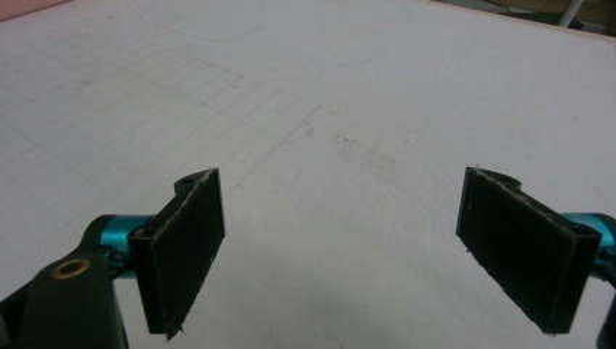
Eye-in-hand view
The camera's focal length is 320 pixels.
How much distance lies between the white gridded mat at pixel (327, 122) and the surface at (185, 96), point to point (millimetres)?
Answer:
117 mm
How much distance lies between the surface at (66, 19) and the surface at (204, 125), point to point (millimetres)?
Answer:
274 mm
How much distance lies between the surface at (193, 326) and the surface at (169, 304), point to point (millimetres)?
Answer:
80 mm
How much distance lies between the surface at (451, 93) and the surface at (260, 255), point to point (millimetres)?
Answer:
201 mm
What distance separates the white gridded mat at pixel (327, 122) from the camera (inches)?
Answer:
9 in
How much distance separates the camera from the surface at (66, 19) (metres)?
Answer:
0.35 m
